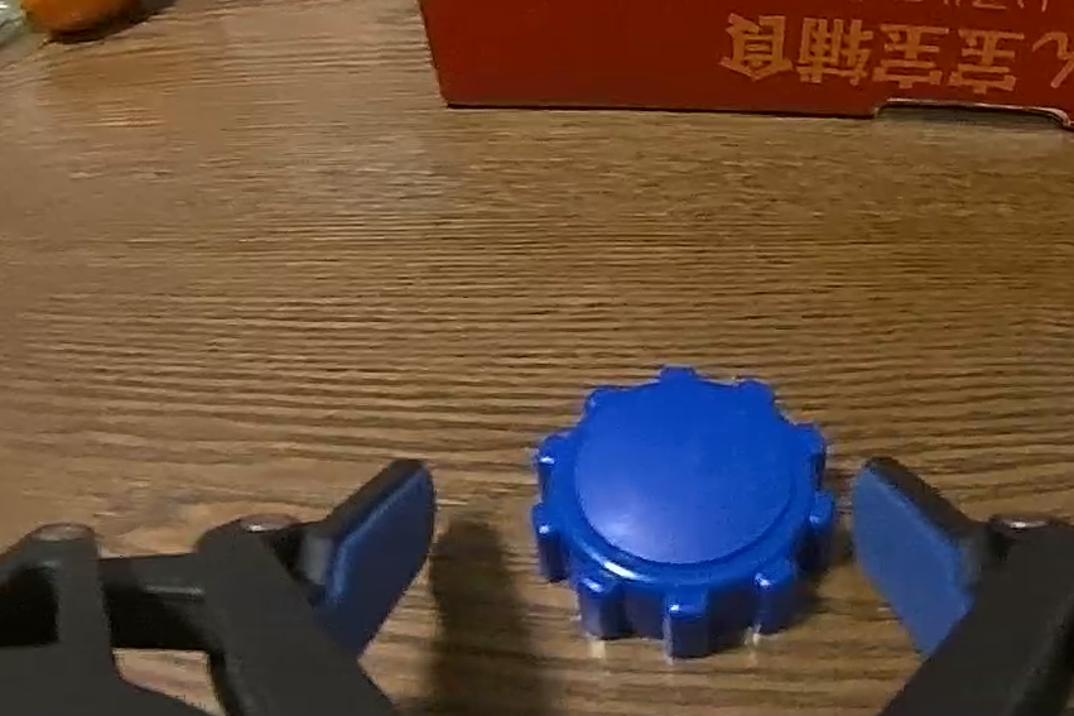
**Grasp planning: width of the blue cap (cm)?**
Somewhere near 5.0 cm.

